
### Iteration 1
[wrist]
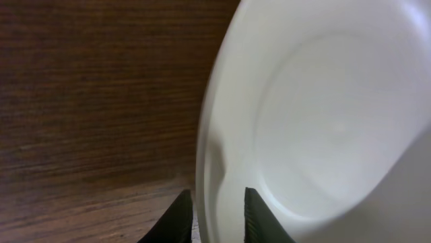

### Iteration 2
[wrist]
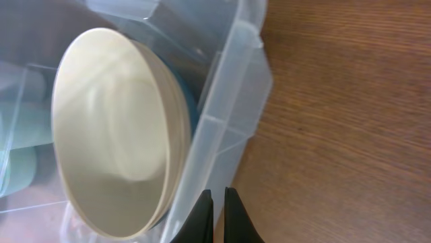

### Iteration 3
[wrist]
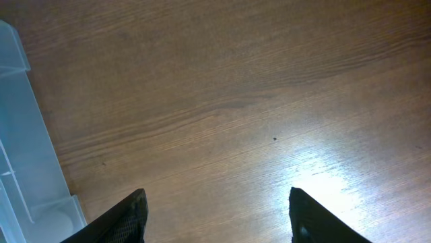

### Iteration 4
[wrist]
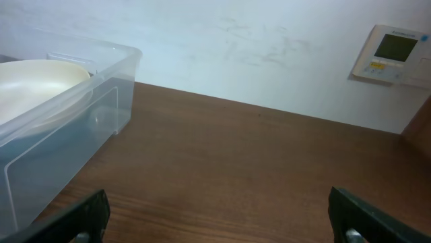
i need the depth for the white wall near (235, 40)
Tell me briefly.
Depth: 56.2 cm.
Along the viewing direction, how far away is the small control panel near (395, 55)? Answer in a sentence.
The depth is 55.1 cm.
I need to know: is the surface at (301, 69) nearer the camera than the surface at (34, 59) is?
no
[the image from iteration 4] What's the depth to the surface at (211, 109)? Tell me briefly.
55.2 cm from the camera.
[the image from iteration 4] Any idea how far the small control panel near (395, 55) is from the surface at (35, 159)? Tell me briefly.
74.8 cm or so.
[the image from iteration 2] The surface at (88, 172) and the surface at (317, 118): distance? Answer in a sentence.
I'd say 27.0 cm.
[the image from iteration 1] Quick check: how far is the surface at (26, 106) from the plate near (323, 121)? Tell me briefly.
About 13.7 cm apart.
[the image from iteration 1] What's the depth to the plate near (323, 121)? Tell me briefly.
Depth: 11.8 cm.
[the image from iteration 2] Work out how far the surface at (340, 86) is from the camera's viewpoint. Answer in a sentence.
That's 19.6 cm.
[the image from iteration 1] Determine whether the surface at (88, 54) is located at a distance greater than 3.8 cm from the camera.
yes
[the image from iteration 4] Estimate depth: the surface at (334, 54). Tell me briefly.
56.3 cm from the camera.
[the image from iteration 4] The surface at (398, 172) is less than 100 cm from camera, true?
yes
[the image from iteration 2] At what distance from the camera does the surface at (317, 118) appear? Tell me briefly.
Depth: 20.3 cm.
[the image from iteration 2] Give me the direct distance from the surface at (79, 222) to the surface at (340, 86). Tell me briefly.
roughly 40.3 cm
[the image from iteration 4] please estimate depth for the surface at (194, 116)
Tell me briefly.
Depth: 50.7 cm.
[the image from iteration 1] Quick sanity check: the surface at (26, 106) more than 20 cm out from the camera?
no
